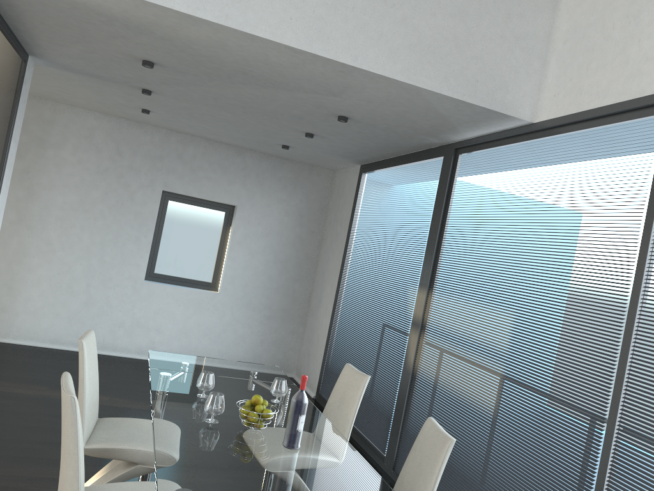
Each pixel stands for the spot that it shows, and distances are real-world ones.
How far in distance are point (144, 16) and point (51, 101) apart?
12.4 feet

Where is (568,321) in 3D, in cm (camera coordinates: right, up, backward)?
(128, -41, -302)

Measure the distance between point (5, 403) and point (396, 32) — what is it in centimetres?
397

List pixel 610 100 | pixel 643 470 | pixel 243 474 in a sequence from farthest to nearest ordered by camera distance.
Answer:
pixel 610 100 > pixel 643 470 > pixel 243 474

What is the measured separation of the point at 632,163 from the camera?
9.34ft

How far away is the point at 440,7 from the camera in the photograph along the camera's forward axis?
337 centimetres

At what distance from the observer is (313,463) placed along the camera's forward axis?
2414 mm

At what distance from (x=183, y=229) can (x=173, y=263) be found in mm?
433

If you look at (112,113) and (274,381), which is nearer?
(274,381)

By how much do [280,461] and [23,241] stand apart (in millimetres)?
5069

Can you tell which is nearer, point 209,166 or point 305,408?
point 305,408

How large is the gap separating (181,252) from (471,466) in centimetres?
455

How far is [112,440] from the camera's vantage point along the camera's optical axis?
2897mm

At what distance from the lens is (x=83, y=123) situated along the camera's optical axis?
6366mm

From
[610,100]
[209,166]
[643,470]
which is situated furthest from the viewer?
[209,166]

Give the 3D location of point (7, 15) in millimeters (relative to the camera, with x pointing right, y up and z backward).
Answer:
(-1995, 1437, -3534)

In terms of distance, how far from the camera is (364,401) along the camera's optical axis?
5175 mm

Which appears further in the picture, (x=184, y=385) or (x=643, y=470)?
(x=184, y=385)

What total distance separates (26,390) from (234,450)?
10.7ft

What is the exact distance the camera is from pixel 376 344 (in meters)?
5.16

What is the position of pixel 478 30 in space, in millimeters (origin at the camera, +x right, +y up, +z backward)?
(923, 1313, -3460)

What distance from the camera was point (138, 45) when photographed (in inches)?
143

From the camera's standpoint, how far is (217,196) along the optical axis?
6.86m
